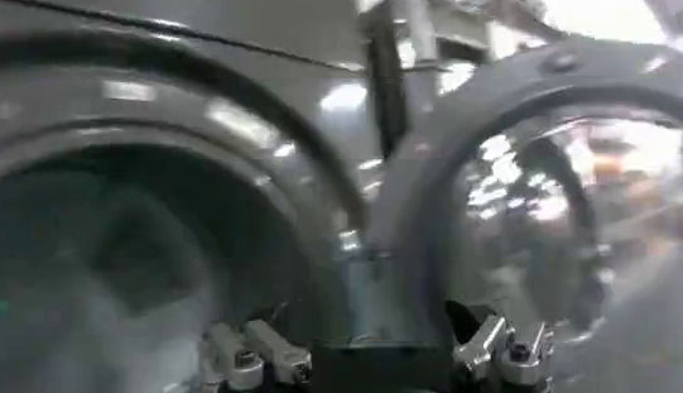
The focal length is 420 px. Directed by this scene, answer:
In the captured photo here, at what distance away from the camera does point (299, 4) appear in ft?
1.926

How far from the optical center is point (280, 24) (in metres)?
0.553

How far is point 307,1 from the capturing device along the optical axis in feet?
1.968

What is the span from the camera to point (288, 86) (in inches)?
21.06
